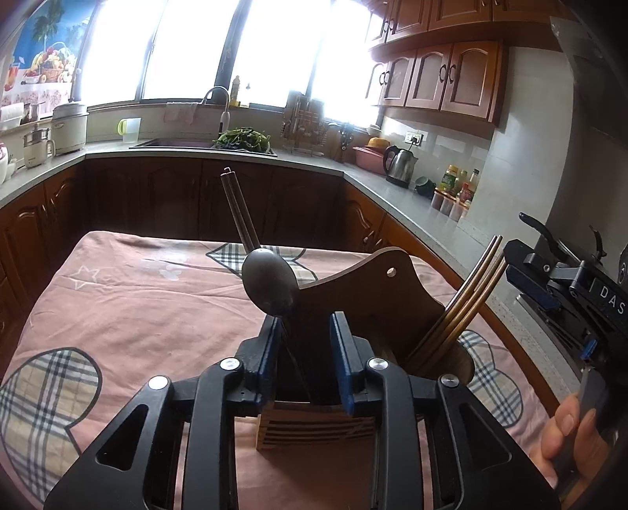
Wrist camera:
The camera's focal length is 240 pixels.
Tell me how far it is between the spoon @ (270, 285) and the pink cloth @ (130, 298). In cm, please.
about 28.6 centimeters

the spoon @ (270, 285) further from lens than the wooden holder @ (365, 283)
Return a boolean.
false

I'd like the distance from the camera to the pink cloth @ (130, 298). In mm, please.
about 269 millimeters

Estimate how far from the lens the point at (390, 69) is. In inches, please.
about 44.6 inches

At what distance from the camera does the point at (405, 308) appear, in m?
about 0.160 meters

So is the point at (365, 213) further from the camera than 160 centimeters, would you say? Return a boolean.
false

